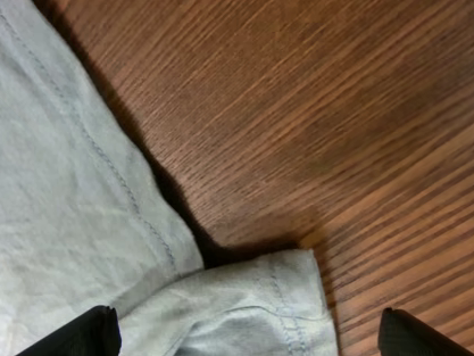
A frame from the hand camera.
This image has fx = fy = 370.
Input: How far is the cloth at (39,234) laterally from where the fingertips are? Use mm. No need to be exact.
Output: 99 to the left
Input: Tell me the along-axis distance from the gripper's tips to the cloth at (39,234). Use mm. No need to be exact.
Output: 75
